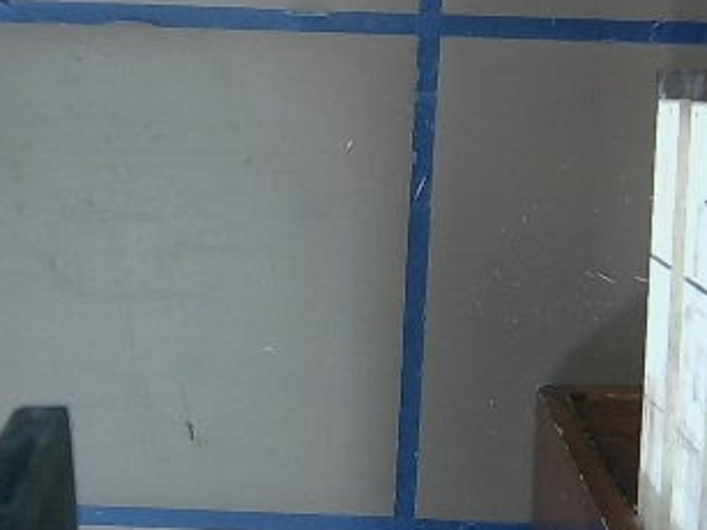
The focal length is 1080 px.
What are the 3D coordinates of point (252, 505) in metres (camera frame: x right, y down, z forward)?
(-0.049, 0.114, 0.526)

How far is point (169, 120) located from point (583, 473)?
0.753 feet

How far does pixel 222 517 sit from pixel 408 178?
0.186 m

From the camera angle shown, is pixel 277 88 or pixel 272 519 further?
pixel 272 519

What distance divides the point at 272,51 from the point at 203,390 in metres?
0.162

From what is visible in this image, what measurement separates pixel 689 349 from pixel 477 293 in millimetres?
163

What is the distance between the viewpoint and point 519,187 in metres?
0.488

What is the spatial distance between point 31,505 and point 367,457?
40.0 centimetres

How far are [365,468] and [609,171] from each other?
0.588 ft

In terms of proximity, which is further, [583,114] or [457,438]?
[457,438]

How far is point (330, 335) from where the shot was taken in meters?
0.505

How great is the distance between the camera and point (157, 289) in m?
0.499

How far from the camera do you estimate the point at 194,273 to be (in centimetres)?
49.7

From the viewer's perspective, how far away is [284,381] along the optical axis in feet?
1.674

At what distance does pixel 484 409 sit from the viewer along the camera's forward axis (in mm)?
514

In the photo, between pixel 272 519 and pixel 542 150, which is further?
pixel 272 519

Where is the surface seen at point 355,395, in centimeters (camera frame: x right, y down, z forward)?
(0.1, 6.0, 51.2)

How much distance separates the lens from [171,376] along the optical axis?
1.671 feet

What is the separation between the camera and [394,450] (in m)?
0.519

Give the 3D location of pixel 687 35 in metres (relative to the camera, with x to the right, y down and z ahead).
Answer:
(0.147, -0.101, 0.472)

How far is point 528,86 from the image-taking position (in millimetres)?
477
